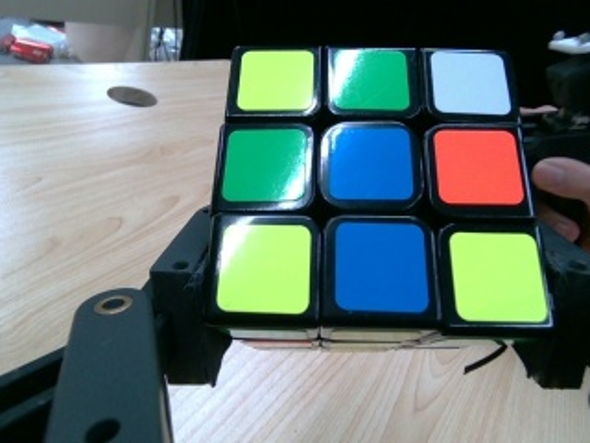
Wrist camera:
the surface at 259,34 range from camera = 1390 millimeters
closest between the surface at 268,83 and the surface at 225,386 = The surface at 268,83
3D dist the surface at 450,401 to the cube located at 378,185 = 210 millimeters
